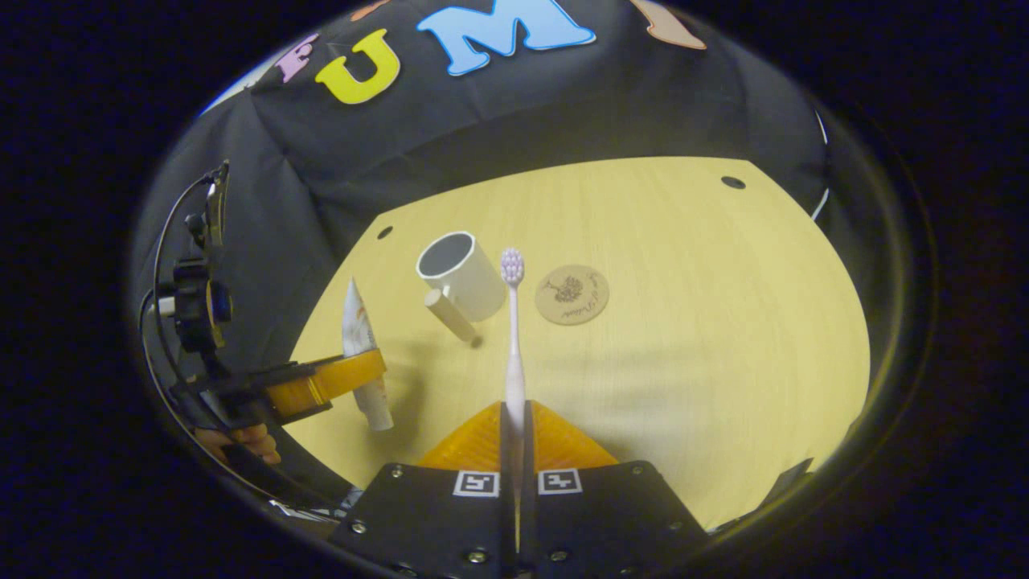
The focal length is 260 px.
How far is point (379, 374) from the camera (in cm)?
20.1
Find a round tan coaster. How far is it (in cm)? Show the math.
Pixel: (573, 292)
Edges: (536, 295), (608, 295)
Span in pixels = 608 - 536 = 72 px
True span: about 9.0 cm
Depth = focal length * true span / span in pixels = 260 * 9.0 / 72 = 32.5 cm
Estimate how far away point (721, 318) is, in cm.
21.7
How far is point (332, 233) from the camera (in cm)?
89.7
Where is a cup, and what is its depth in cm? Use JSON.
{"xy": [455, 268], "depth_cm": 26.3}
